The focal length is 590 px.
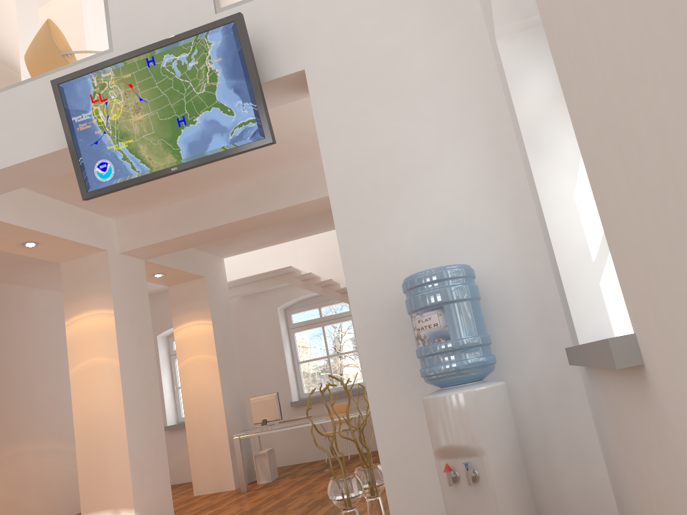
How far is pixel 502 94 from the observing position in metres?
3.38

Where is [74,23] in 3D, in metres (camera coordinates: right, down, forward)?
(-1.97, -1.72, 4.35)

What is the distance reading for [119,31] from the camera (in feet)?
13.8

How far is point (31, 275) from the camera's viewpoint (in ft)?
27.5

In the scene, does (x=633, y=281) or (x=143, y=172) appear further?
(x=143, y=172)

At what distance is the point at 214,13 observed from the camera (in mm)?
4008

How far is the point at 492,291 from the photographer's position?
3.22 m

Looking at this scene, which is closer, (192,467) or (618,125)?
(618,125)

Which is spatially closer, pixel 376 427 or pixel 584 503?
pixel 584 503

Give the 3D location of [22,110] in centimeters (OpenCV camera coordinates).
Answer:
(-233, -106, 432)

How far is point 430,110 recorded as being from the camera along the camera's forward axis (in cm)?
348

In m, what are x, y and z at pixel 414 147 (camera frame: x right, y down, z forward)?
(0.42, -0.64, 3.47)

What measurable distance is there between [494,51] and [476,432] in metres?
2.07

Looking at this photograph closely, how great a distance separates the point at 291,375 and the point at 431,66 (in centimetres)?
759

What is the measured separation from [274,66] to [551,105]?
176 cm

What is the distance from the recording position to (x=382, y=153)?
11.5 ft

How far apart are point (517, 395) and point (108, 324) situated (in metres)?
4.81

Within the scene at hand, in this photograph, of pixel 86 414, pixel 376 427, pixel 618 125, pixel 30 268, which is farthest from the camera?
pixel 30 268

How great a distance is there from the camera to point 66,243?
241 inches

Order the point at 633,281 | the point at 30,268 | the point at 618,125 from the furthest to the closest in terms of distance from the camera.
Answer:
the point at 30,268
the point at 633,281
the point at 618,125

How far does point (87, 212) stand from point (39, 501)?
4.47 m

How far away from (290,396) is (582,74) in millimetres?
9221

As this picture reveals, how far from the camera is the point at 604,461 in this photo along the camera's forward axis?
2915mm
